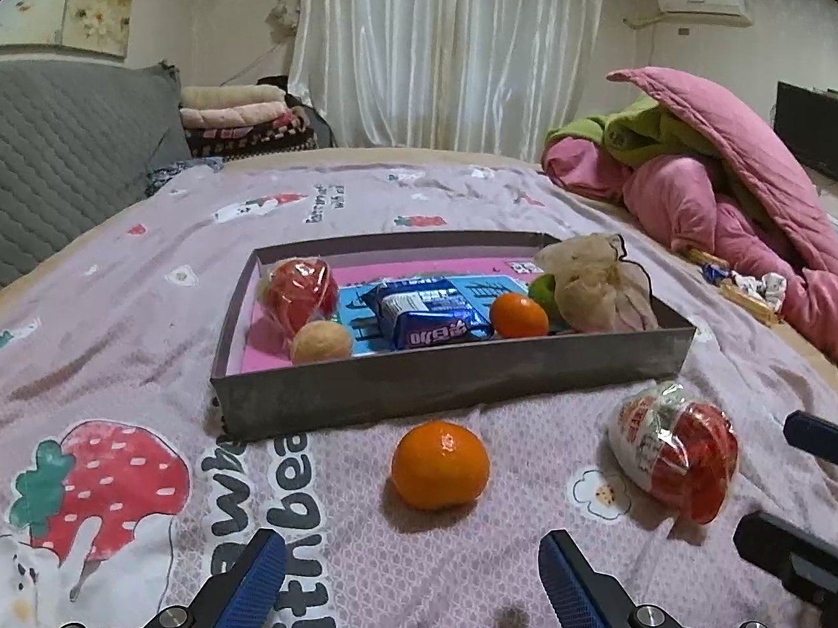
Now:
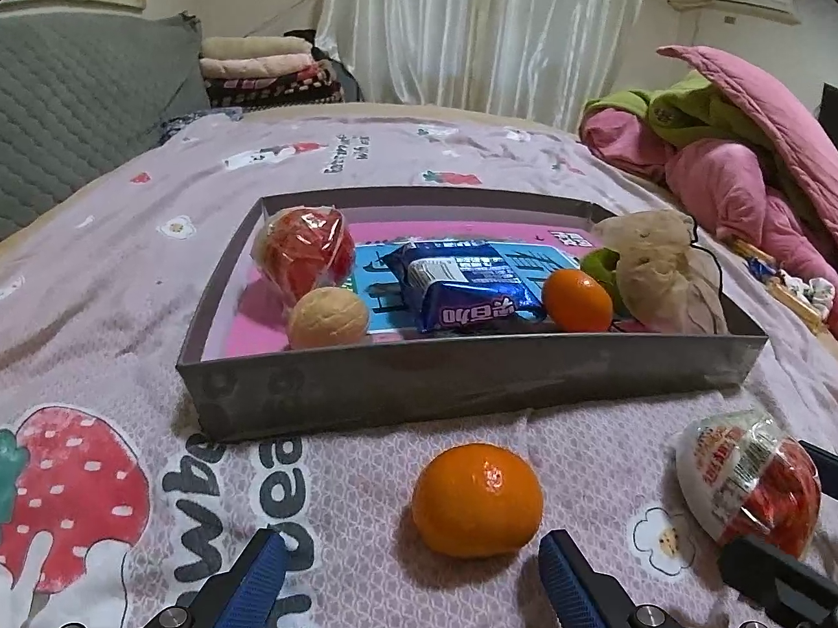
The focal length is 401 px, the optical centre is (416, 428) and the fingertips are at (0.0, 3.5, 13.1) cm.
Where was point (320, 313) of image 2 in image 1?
[315, 340]
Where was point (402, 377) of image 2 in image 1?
[380, 385]
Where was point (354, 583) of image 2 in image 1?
[352, 530]
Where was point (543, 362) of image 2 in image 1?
[490, 366]
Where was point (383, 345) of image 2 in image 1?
[365, 358]
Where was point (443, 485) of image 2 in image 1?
[412, 453]
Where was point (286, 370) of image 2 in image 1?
[290, 385]
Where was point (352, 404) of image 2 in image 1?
[343, 407]
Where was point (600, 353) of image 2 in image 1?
[536, 355]
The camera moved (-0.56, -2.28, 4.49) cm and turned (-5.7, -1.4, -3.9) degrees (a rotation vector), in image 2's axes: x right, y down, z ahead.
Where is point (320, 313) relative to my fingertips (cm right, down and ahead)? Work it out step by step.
Match in image 1: (315, 340)
Lens distortion: small
Corrected for the turn = (315, 340) rotated by (5.7, 1.4, 3.9) degrees = (330, 291)
Shift in y = 291 − 313 = -22 px
Pixels from centre = 291 − 428 = -137 px
Depth = (focal length × move down − pixels from centre × move ahead) ÷ shift = (401 × (-2.28) − (-137) × 4.49) ÷ (-22) = (-914.28 − (-615.13)) ÷ (-22) = -299.15 ÷ (-22) = 13.6 cm
Right of the camera ≈ -3.4 cm
Down from the camera ≈ -4.1 cm
From the fingertips = (right, down, depth) − fingertips = (-3.4, -4.1, 13.6) − (0.0, 3.5, 13.1) = (-3.4, -7.6, 0.5) cm
Between the fingers? no
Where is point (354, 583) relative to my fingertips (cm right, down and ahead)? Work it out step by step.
Match in image 1: (352, 530)
Lens distortion: small
Corrected for the turn = (352, 530) rotated by (5.7, 1.4, 3.9) degrees = (358, 484)
Shift in y = 484 − 583 = -99 px
Pixels from centre = 484 − 428 = 56 px
Depth = (focal length × move down − pixels from centre × move ahead) ÷ shift = (401 × (-2.28) − 56 × 4.49) ÷ (-99) = (-914.28 − 251.44) ÷ (-99) = -1165.72 ÷ (-99) = 11.8 cm
Right of the camera ≈ -1.9 cm
Down from the camera ≈ 4.8 cm
From the fingertips = (right, down, depth) − fingertips = (-1.9, 4.8, 11.8) − (0.0, 3.5, 13.1) = (-1.9, 1.3, -1.3) cm
Between the fingers? yes
